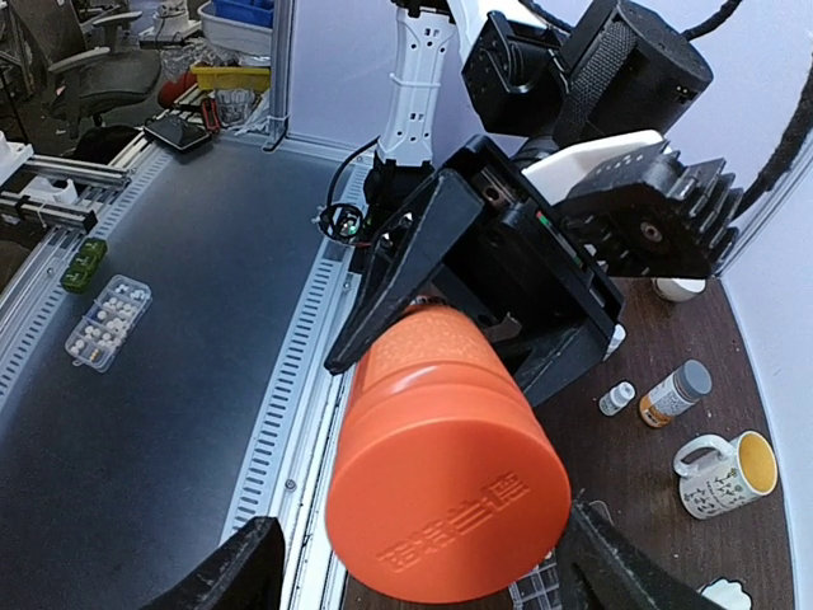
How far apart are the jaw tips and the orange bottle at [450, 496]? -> 2.4 cm
